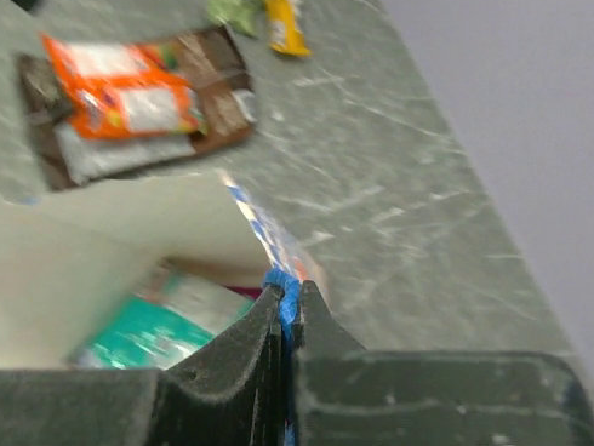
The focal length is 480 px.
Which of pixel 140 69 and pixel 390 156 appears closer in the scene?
pixel 140 69

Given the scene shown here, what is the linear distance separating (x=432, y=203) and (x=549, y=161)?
161 millimetres

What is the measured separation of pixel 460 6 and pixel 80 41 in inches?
20.35

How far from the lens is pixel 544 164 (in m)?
0.621

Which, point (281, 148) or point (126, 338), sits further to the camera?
point (281, 148)

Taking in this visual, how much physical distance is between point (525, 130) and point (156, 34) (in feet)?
1.689

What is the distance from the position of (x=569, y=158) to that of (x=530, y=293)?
0.199 metres

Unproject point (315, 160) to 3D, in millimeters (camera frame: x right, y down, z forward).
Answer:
(26, -84, 646)

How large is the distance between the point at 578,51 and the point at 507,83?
0.106m

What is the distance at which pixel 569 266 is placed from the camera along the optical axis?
2.064 feet

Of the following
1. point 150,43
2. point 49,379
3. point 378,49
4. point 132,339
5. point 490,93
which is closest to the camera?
point 49,379

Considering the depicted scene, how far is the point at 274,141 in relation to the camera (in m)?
0.639

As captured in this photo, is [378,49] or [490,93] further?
[378,49]

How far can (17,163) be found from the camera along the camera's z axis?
53.3cm

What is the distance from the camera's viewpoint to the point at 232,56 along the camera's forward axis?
641 mm

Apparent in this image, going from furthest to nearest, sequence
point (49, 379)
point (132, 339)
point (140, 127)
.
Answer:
point (140, 127)
point (132, 339)
point (49, 379)

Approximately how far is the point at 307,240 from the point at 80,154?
0.276m

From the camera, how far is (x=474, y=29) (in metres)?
0.662

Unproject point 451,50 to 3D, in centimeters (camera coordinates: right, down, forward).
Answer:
(23.2, -26.0, 70.9)

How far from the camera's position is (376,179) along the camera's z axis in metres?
0.663

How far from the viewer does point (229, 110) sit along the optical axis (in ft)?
1.991

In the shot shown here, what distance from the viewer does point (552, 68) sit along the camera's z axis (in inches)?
22.68

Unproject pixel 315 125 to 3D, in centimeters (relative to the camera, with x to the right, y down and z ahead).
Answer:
(2.7, -13.6, 66.8)
